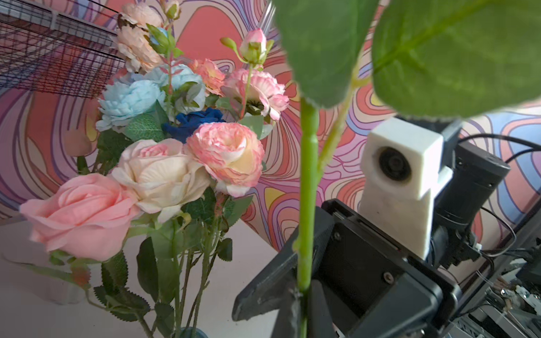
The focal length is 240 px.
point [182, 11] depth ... 70.0cm
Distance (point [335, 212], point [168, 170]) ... 13.9cm
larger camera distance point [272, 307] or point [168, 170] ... point [168, 170]
